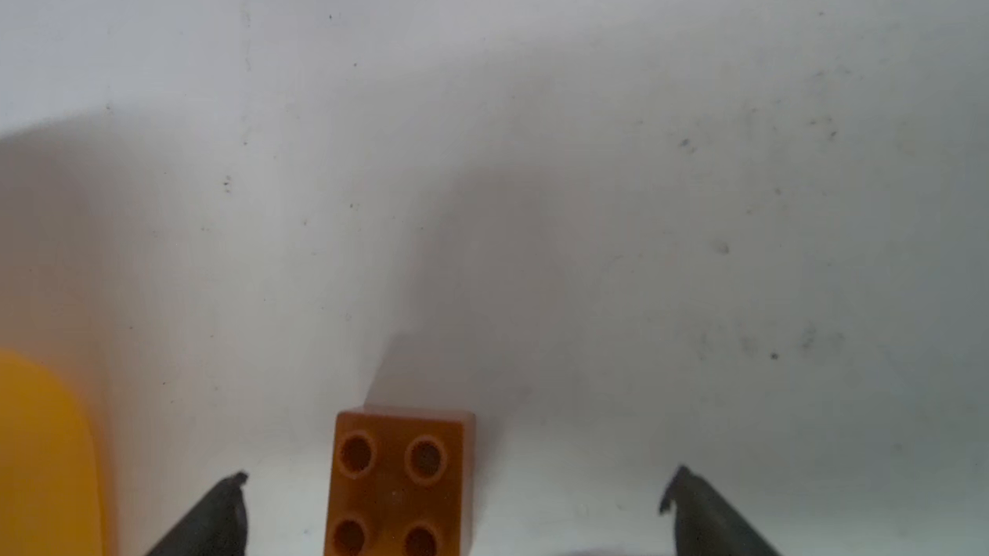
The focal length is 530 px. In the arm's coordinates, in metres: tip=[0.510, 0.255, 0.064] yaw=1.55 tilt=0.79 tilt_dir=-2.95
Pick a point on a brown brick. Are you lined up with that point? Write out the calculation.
Brown brick: pixel (396, 497)
Spot straight below the gripper: (498, 469)
Gap right in the picture: about -0.020 m
Gap up in the picture: about -0.003 m
Picture right, in the arm's axes = (cos(yaw), sin(yaw)) = (cos(1.55), sin(1.55)) = (0.021, 1.000)
Picture up, in the arm's axes = (-sin(yaw), cos(yaw)) = (-1.000, 0.021)
Move = gap right * picture right + gap up * picture up = -0.020 * (0.021, 1.000) + (-0.003) * (-1.000, 0.021) = (0.003, -0.020) m
Goal = tip + move = (0.510, 0.255) + (0.003, -0.020) = (0.513, 0.235) m
Distance to move = sqrt(0.003^2 + (-0.020)^2) = 0.02022 m
Lined up (within 0.02 m)? 0.02022 >= 0.02, so no
